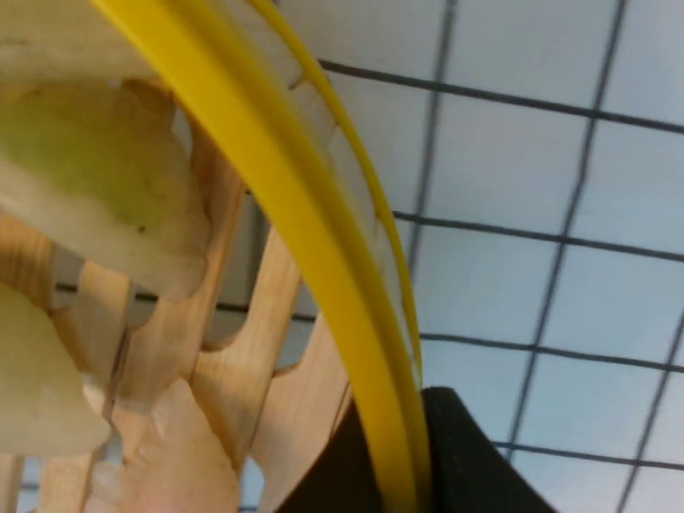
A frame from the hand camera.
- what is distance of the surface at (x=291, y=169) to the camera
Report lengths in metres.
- The surface at (x=291, y=169) sits about 0.06 meters away.
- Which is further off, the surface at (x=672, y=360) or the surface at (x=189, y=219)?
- The surface at (x=672, y=360) sits farther back.
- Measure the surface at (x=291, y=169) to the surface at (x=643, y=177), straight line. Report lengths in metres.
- About 0.17 meters, straight-line.
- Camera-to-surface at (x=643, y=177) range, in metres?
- About 0.20 meters from the camera.
